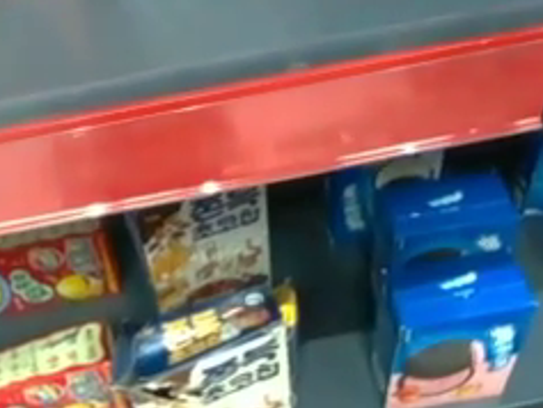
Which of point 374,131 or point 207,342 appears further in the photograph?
point 207,342

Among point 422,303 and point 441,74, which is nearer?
point 441,74

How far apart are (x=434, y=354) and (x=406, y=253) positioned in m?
0.072

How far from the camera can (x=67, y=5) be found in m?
0.298

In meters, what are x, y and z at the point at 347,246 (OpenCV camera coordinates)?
(0.064, 0.037, 0.692)

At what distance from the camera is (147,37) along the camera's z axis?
0.934ft

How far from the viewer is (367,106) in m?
0.287

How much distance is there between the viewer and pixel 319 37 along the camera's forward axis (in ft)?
0.932

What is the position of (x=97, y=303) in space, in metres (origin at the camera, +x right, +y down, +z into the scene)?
(-0.152, 0.085, 0.645)

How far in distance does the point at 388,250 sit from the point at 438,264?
3.9 cm

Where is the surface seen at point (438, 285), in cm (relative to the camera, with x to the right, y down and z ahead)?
(11.3, 5.5, 54.3)

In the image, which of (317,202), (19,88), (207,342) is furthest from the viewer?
(317,202)

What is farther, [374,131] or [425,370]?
[425,370]

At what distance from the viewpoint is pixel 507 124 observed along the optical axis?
30.9 cm

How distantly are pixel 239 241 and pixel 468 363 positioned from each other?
18.8 centimetres

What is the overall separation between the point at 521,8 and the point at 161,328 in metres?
0.303

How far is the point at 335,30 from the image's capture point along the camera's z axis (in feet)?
0.941

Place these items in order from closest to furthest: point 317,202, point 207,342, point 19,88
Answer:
point 19,88
point 207,342
point 317,202

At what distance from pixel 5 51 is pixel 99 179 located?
0.210 ft

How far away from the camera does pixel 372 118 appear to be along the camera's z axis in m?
0.291

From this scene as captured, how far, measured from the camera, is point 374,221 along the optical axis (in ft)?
2.033

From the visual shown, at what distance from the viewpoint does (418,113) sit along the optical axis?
0.971 feet
